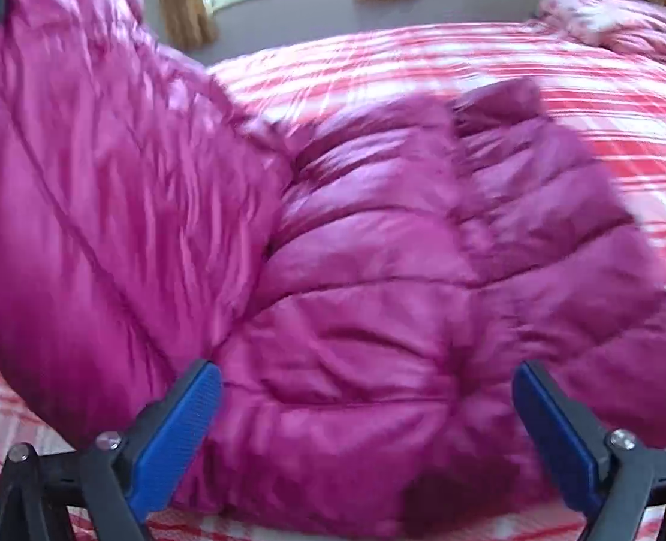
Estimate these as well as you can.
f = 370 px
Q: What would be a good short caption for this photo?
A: Gripper over a magenta puffer jacket
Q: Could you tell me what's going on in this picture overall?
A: A shiny magenta quilted garment, which looks like a puffer jacket, is spread over a red and white plaid cover. Two gripper fingers with blue pads reach in from the bottom corners, and part of the garment rises up on the left. A bunched pink and white fabric sits at the upper right.
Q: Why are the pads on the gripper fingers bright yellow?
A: The pads are actually blue, not yellow.
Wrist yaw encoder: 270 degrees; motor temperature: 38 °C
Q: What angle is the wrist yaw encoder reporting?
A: 270 degrees
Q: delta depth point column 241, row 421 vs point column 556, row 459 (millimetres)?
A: about 87 mm
